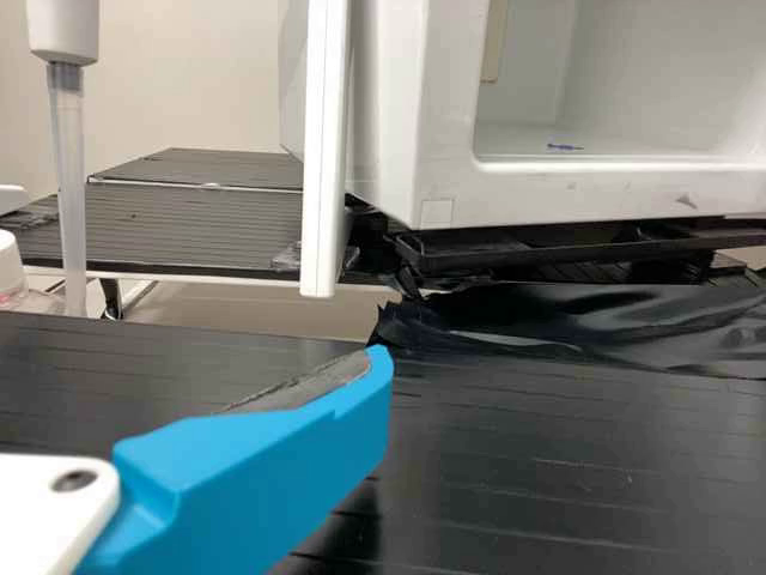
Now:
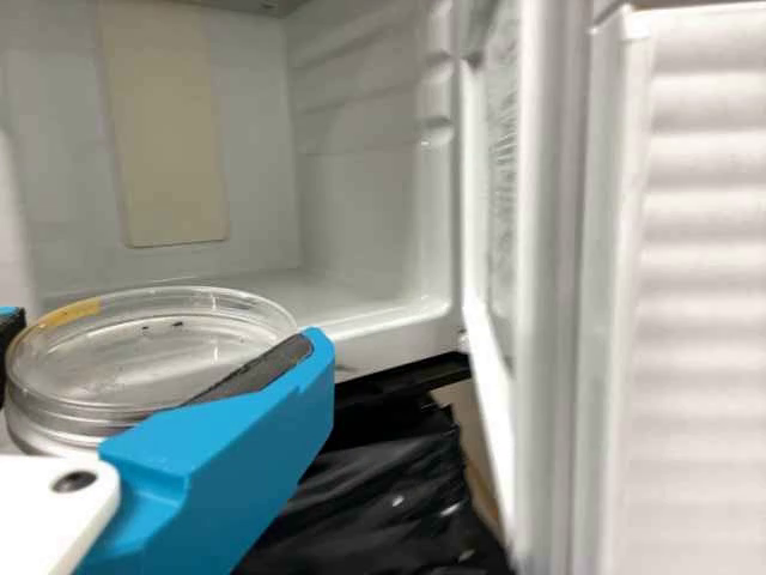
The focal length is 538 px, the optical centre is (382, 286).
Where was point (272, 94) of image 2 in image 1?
out of view
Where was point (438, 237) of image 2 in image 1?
out of view
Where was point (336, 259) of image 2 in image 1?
[618, 113]
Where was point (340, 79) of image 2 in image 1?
out of view
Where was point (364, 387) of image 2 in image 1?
[688, 228]
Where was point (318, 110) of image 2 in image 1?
out of view
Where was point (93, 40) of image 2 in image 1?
out of view
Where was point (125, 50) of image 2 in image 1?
out of view
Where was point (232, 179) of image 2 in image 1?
[513, 18]
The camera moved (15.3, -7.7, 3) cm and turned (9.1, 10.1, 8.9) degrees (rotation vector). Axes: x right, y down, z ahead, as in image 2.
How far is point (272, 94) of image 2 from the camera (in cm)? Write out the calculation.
Same point in image 1: out of view, so can't triangulate
Estimated depth: about 57.4 cm
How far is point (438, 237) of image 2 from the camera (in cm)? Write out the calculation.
Same point in image 1: out of view, so can't triangulate
Estimated depth: about 41.2 cm
